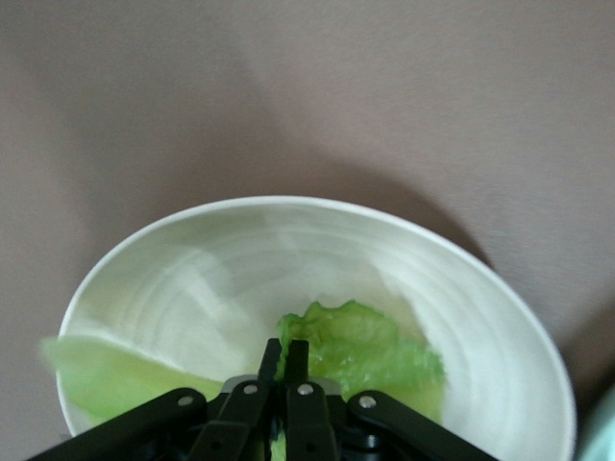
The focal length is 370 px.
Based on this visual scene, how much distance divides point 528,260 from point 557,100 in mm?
63

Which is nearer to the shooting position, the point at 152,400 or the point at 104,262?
the point at 152,400

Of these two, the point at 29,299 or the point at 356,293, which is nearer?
the point at 356,293

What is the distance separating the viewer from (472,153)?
0.141 m

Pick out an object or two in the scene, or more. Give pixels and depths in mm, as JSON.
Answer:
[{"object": "beige plate", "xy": [192, 279], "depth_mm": 163}]

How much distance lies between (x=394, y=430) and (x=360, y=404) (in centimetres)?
1.4

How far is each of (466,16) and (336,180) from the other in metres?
0.072

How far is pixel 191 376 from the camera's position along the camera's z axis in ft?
0.589

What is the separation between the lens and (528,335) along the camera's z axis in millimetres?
138

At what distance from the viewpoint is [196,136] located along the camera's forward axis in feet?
0.500

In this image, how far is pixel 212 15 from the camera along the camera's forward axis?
0.443 feet

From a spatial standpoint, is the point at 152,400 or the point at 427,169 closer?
the point at 152,400

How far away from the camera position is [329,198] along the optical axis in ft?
0.506

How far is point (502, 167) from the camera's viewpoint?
0.141m

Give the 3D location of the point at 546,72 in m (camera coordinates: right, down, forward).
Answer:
(0.082, -0.056, 0.128)

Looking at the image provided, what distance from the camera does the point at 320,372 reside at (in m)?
0.157

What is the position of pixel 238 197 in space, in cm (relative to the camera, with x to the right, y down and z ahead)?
(-3.1, -1.6, 15.9)

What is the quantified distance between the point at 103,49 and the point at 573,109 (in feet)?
0.581
